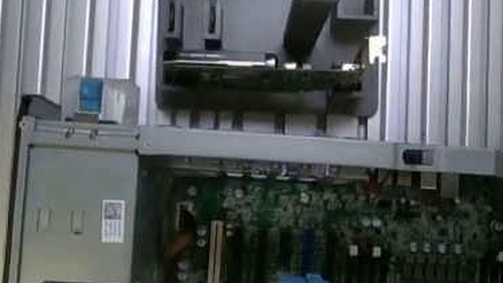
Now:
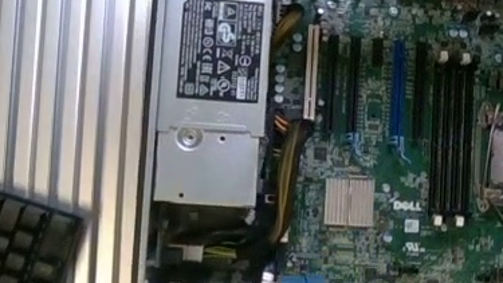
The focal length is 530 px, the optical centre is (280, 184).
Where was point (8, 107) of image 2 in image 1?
out of view
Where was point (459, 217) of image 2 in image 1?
out of view
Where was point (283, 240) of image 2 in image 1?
out of view
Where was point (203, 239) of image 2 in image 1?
out of view
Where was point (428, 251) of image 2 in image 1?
out of view
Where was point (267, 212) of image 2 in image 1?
out of view
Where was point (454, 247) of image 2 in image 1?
out of view
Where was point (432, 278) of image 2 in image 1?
out of view
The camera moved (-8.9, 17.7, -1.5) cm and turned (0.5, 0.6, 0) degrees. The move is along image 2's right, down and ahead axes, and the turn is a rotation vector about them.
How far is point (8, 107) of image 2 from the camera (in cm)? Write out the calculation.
In image 1: out of view, so can't triangulate
Depth ~ 47.6 cm
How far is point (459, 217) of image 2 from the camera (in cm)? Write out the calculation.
In image 1: out of view, so can't triangulate
Depth ~ 46.8 cm
